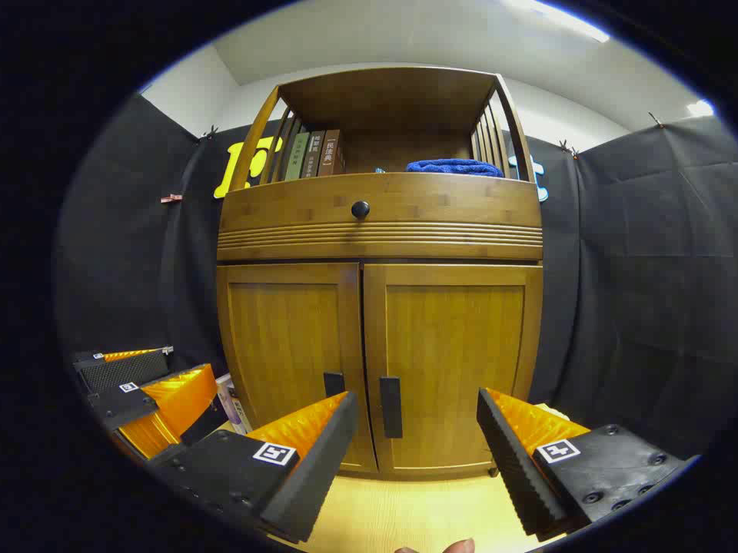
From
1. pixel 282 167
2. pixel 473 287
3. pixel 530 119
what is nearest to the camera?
pixel 473 287

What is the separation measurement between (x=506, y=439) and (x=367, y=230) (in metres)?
0.326

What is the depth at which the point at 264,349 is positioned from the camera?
0.375m

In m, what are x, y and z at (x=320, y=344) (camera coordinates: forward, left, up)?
(0.358, 0.077, -0.116)

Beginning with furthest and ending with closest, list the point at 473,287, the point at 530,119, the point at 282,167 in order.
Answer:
the point at 530,119 > the point at 282,167 > the point at 473,287

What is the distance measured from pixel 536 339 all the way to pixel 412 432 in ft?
0.904

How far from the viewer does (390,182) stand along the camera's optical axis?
1.150 ft

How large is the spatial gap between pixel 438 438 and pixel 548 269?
0.870m

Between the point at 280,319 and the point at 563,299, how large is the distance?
1.057 m

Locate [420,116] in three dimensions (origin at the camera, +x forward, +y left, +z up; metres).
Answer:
(0.637, -0.138, 0.600)

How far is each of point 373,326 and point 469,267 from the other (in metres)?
0.166

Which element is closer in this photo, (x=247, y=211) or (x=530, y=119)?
(x=247, y=211)

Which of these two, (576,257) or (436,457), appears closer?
(436,457)

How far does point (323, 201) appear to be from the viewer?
364 mm

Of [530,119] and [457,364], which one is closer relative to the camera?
[457,364]

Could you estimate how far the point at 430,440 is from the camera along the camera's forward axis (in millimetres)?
336

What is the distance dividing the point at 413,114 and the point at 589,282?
41.41 inches

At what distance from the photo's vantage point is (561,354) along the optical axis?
0.792 metres

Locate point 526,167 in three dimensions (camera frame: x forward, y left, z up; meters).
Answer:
(0.330, -0.265, 0.225)

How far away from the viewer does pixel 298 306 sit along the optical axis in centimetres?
36.4

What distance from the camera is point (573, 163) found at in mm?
809

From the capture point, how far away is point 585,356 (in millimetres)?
698

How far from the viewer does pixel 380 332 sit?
34.3 cm
